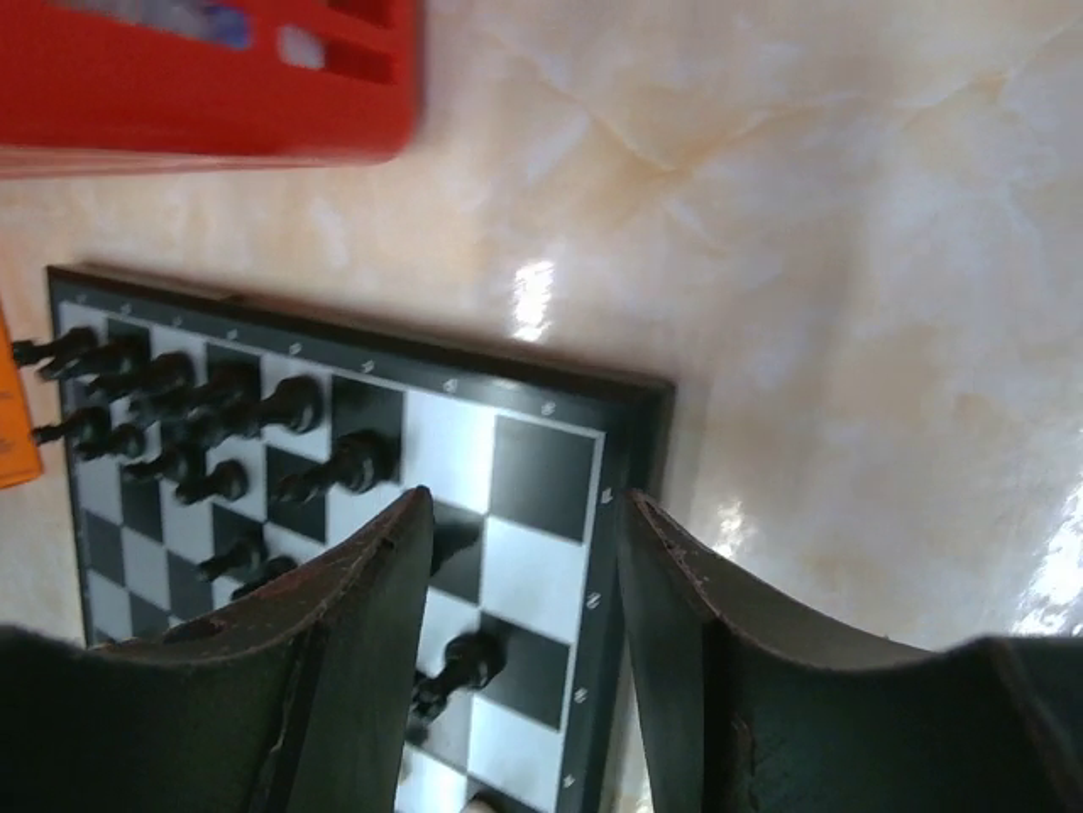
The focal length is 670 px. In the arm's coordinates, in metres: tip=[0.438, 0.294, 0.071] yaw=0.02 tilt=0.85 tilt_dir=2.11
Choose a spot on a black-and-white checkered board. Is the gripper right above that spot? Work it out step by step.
Black-and-white checkered board: pixel (520, 475)
Where the gripper would land: (585, 471)
Error right in the image ≈ -0.020 m
Error up in the image ≈ -0.004 m
Image right, in the arm's axes = (cos(yaw), sin(yaw)) = (cos(0.02), sin(0.02)) = (1.000, 0.020)
Image up, in the arm's axes = (-sin(yaw), cos(yaw)) = (-0.020, 1.000)
Move = error right × image right + error up × image up = -0.020 × (1.000, 0.020) + (-0.004) × (-0.020, 1.000) = (-0.020, -0.004) m
New position = tip + move = (0.438, 0.294) + (-0.020, -0.004) = (0.418, 0.290) m
Distance to move = √((-0.020)² + (-0.004)²) = 0.02040 m
Lined up (within 0.02 m)? 0.02040 ≥ 0.02, so no
